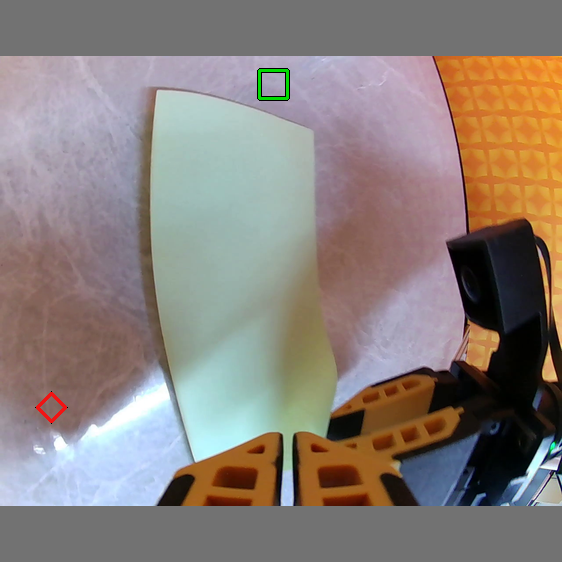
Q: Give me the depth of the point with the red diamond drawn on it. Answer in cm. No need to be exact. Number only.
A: 8
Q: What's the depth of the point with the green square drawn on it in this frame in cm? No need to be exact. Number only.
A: 13
